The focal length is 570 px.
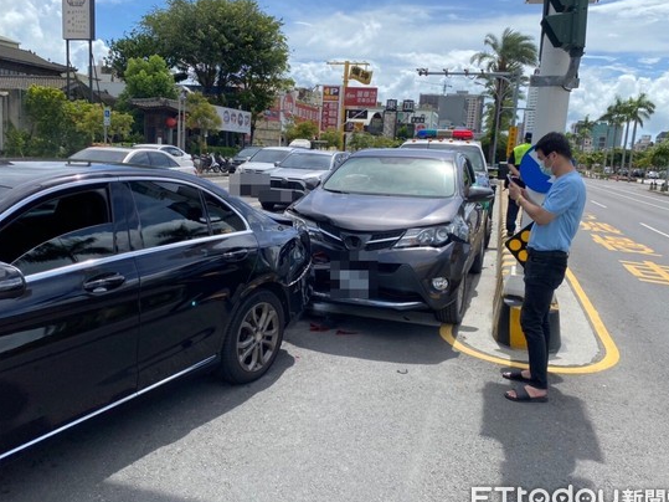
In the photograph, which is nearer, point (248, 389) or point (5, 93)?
point (248, 389)

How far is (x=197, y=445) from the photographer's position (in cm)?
338

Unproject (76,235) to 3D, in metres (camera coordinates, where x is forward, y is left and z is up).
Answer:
(2.98, 1.35, 0.08)

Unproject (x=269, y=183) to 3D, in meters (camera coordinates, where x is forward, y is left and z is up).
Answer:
(14.30, 1.62, 1.70)

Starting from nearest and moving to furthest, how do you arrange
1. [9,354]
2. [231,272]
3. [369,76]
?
[9,354]
[231,272]
[369,76]

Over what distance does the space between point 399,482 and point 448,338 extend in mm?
2557

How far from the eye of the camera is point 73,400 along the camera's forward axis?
282 centimetres

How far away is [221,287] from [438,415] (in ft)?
5.61

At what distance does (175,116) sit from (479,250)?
107ft

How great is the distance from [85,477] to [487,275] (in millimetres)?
6610

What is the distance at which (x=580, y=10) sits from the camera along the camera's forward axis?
4723 mm

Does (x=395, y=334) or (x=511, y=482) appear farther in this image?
(x=395, y=334)

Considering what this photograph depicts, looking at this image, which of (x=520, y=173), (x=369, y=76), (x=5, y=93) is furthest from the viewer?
(x=369, y=76)

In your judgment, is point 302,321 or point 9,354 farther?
point 302,321

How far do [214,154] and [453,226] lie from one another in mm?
29112

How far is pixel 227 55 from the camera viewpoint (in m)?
42.4

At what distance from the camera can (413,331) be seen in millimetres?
5688

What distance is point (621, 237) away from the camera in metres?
14.0

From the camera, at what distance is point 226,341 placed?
3.90 m

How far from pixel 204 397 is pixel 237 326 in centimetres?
55

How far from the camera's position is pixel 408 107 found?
78.3 meters

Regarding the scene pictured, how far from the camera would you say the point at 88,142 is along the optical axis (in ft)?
82.9

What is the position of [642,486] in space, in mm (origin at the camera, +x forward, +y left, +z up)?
(3239, -1717, -1312)
